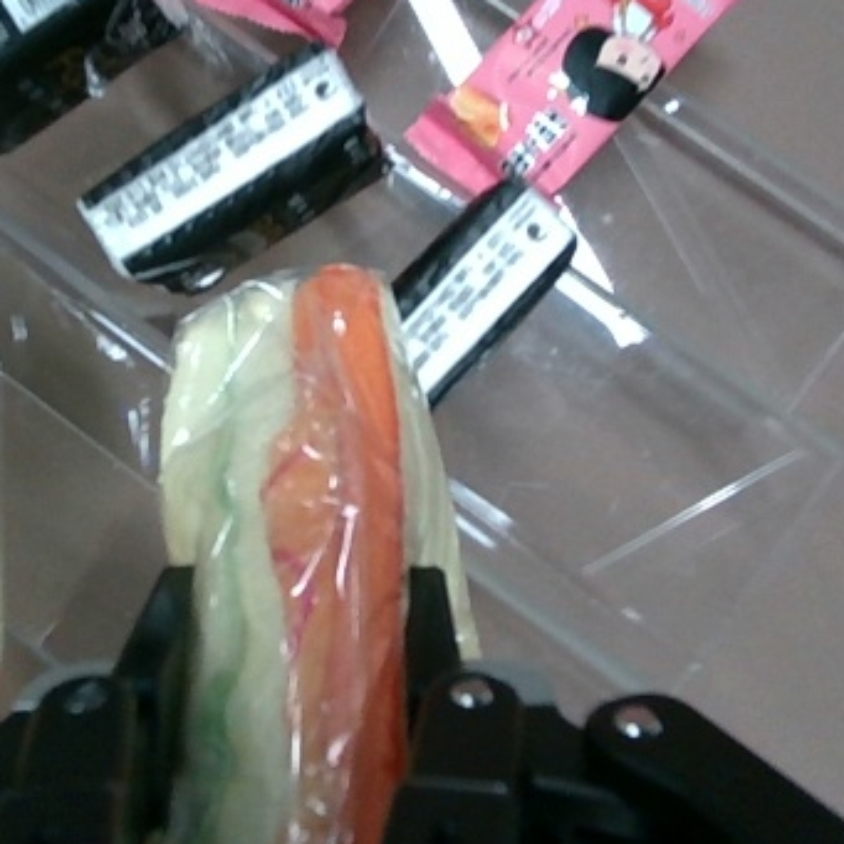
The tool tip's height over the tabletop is 22 centimeters.
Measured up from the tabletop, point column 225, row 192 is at 14 centimeters.
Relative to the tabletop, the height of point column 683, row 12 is 7 centimeters.
